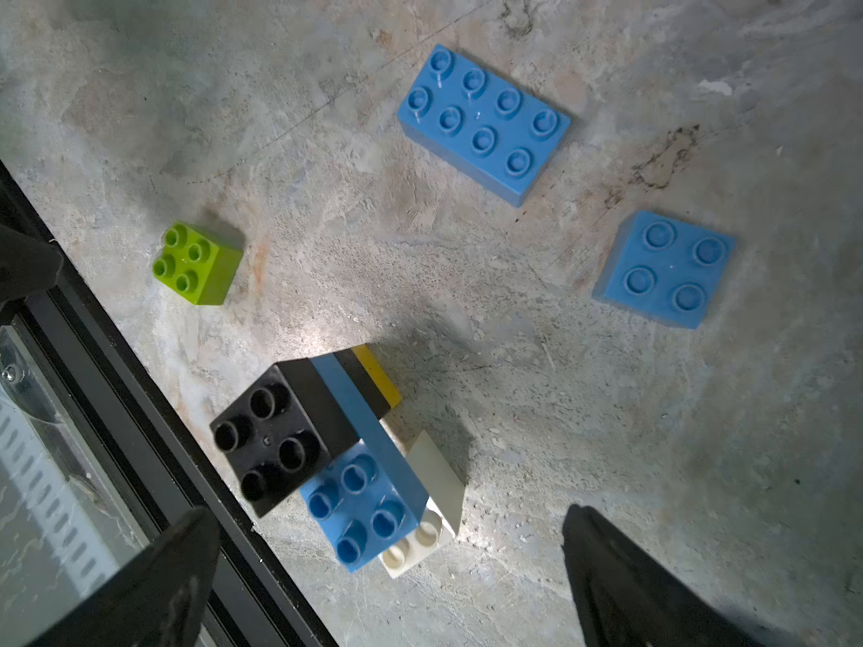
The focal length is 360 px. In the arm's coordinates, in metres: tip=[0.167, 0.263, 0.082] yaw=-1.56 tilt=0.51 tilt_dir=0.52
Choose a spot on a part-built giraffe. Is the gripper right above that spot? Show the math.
Part-built giraffe: pixel (338, 448)
Spot straight below the gripper: (407, 479)
Error right in the picture ≈ -0.019 m
Error up in the picture ≈ 0.012 m
Picture right, in the arm's axes = (cos(yaw), sin(yaw)) = (cos(-1.56), sin(-1.56)) = (0.011, -1.000)
Picture up, in the arm's axes = (-sin(yaw), cos(yaw)) = (1.000, 0.011)
Move = error right × picture right + error up × picture up = -0.019 × (0.011, -1.000) + 0.012 × (1.000, 0.011) = (0.012, 0.019) m
New position = tip + move = (0.167, 0.263) + (0.012, 0.019) = (0.179, 0.282) m
Distance to move = √(0.012² + 0.019²) = 0.022 m
Lined up (within 0.02 m)? 0.022 ≥ 0.02, so no
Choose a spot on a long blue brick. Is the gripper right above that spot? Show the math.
Long blue brick: pixel (484, 123)
Spot straight below the gripper: (407, 479)
Error right in the picture ≈ 0.023 m
Error up in the picture ≈ 0.122 m
Picture right, in the arm's axes = (cos(yaw), sin(yaw)) = (cos(-1.56), sin(-1.56)) = (0.011, -1.000)
Picture up, in the arm's axes = (-sin(yaw), cos(yaw)) = (1.000, 0.011)
Move = error right × picture right + error up × picture up = 0.023 × (0.011, -1.000) + 0.122 × (1.000, 0.011) = (0.122, -0.022) m
New position = tip + move = (0.167, 0.263) + (0.122, -0.022) = (0.289, 0.241) m
Distance to move = √(0.122² + (-0.022)²) = 0.124 m
Lined up (within 0.02 m)? 0.124 ≥ 0.02, so no
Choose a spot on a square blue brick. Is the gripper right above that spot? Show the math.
Square blue brick: pixel (664, 268)
Spot straight below the gripper: (407, 479)
Error right in the picture ≈ 0.086 m
Error up in the picture ≈ 0.067 m
Picture right, in the arm's axes = (cos(yaw), sin(yaw)) = (cos(-1.56), sin(-1.56)) = (0.011, -1.000)
Picture up, in the arm's axes = (-sin(yaw), cos(yaw)) = (1.000, 0.011)
Move = error right × picture right + error up × picture up = 0.086 × (0.011, -1.000) + 0.067 × (1.000, 0.011) = (0.068, -0.085) m
New position = tip + move = (0.167, 0.263) + (0.068, -0.085) = (0.235, 0.178) m
Distance to move = √(0.068² + (-0.085)²) = 0.109 m
Lined up (within 0.02 m)? 0.109 ≥ 0.02, so no
